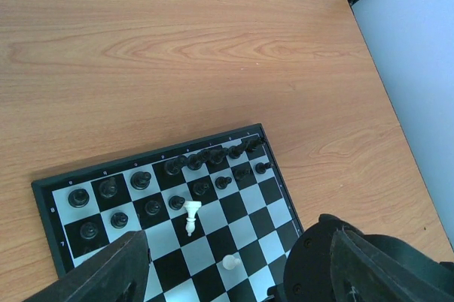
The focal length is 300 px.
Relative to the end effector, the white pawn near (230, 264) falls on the left.
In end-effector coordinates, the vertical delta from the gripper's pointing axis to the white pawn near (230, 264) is 8 inches down.
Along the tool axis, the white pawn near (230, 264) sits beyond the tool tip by 7 inches.
